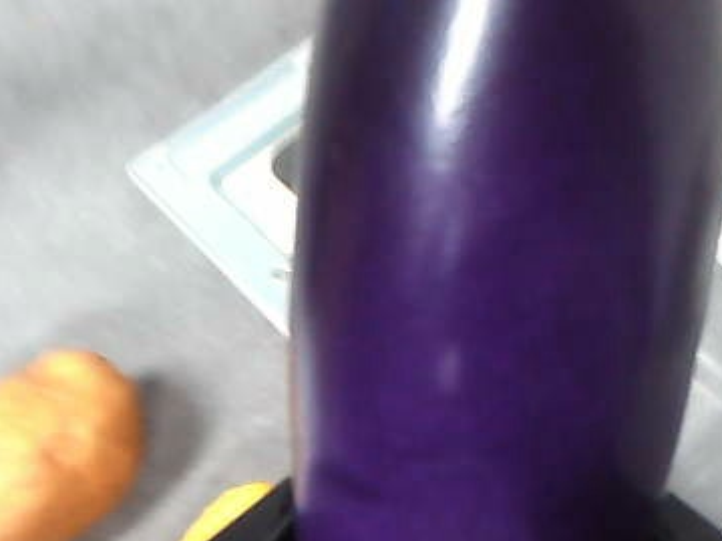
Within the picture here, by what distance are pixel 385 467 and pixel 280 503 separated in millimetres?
31

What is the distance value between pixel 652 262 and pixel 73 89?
43.5cm

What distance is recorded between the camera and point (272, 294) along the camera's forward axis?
0.389m

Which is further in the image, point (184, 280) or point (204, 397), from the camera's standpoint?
point (184, 280)

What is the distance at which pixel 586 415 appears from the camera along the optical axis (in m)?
0.080

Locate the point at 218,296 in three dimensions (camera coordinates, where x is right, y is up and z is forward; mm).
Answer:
(-60, -11, 394)

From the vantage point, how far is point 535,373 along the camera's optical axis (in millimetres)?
78

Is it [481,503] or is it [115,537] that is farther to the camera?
[115,537]

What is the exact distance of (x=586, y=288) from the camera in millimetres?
76

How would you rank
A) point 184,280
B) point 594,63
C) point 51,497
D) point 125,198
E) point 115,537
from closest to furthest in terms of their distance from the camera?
point 594,63
point 51,497
point 115,537
point 184,280
point 125,198

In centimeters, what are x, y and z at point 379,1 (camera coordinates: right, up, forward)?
(0.2, 2.3, 7.6)

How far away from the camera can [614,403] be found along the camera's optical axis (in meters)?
0.081

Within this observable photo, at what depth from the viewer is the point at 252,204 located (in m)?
0.414

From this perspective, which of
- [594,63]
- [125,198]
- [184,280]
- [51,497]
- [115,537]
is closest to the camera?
[594,63]

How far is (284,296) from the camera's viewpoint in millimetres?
387

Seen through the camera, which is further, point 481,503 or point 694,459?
point 694,459

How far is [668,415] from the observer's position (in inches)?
3.48

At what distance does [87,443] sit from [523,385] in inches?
10.84

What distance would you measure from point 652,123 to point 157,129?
39.6 centimetres

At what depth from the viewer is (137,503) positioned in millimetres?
355

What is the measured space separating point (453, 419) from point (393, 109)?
0.090 feet

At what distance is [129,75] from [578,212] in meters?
0.426

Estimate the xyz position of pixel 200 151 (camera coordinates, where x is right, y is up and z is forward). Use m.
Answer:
(-0.074, 0.055, 0.434)
